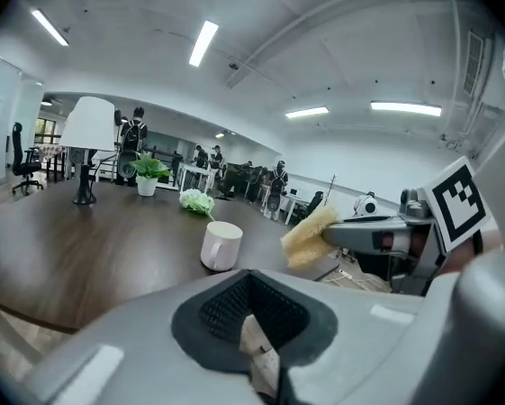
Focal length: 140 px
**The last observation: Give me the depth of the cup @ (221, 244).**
From the look of it, the cup @ (221, 244) is 0.26 m from the camera.

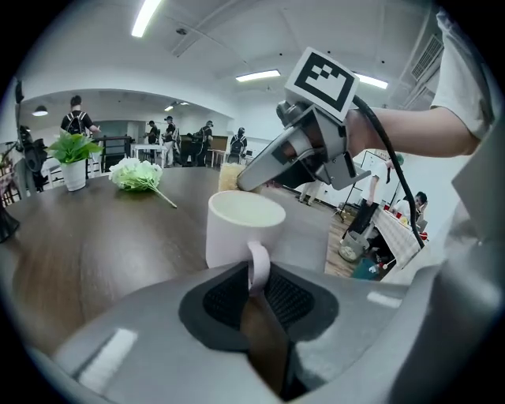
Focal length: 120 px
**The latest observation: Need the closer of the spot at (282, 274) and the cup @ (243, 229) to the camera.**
Of the spot at (282, 274) and the cup @ (243, 229), the camera is closer to the spot at (282, 274).

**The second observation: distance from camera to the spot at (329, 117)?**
The photo places the spot at (329, 117) at a depth of 0.08 m.

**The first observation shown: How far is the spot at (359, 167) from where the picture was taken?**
Along the camera's viewing axis, the spot at (359, 167) is 2.95 m out.

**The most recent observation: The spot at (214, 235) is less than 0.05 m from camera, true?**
No

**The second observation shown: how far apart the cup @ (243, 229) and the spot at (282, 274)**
The actual distance between the cup @ (243, 229) and the spot at (282, 274) is close to 0.05 m.

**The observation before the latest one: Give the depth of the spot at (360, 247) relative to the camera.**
The estimated depth of the spot at (360, 247) from the camera is 0.12 m.

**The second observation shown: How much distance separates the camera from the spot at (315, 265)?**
The spot at (315, 265) is at a depth of 0.18 m.

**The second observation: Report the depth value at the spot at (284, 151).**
The distance from the camera to the spot at (284, 151) is 0.12 m.

